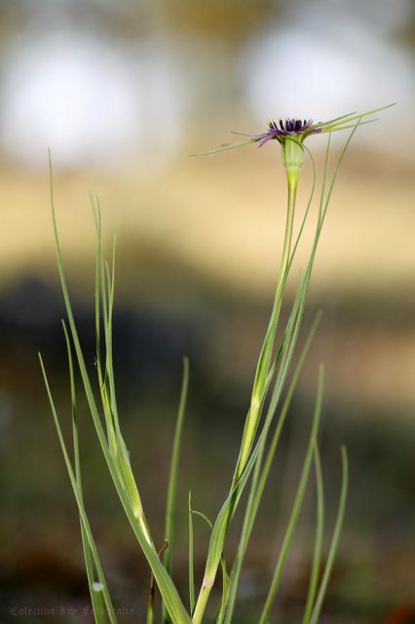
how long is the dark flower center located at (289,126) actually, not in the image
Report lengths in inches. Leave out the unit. 0.6
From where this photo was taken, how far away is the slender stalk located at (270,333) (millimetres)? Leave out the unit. 433
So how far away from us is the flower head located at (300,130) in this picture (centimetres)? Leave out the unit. 43.2
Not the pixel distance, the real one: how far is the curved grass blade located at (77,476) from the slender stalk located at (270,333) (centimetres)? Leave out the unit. 9.1
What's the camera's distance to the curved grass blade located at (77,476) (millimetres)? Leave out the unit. 455
